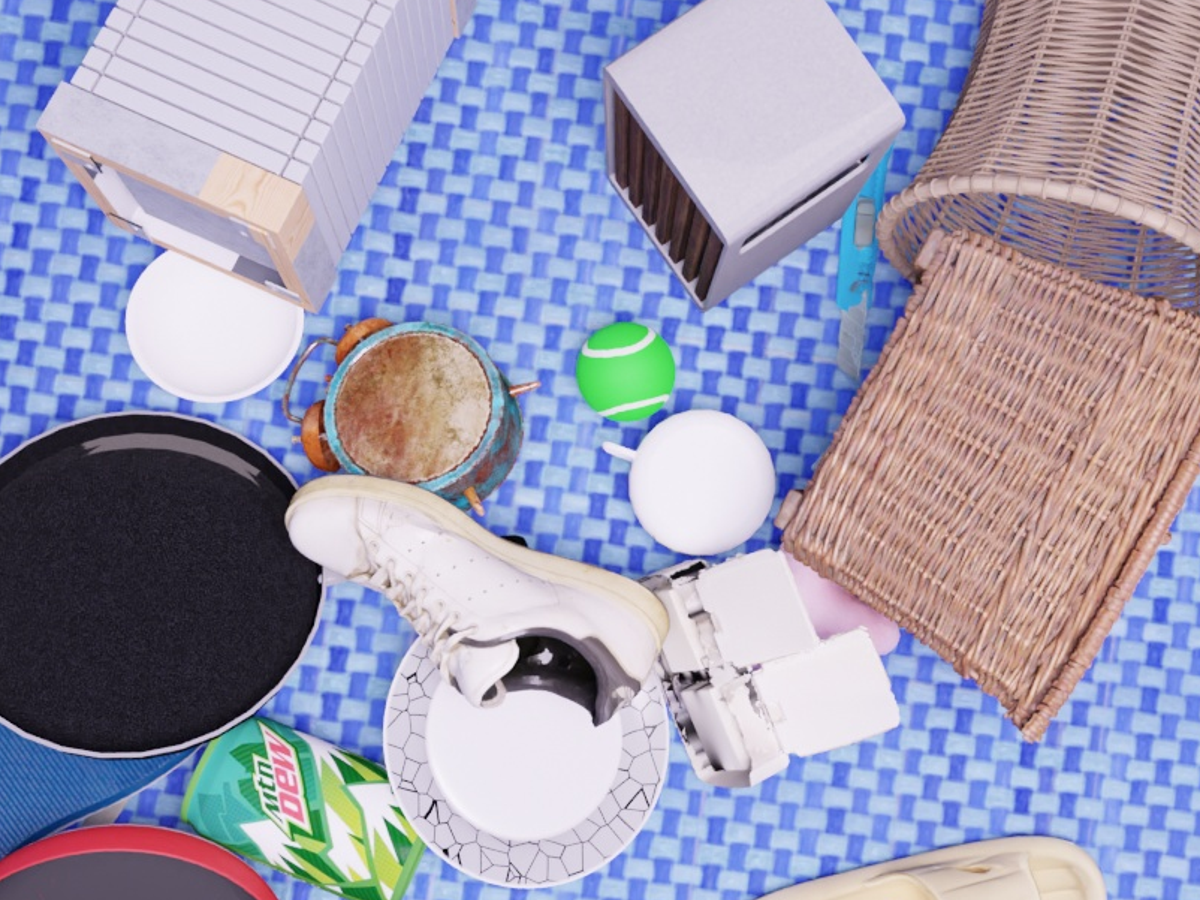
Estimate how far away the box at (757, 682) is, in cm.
84.6
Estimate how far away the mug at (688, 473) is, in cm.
89.5
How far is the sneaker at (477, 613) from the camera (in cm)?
82.0
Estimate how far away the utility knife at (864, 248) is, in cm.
93.6
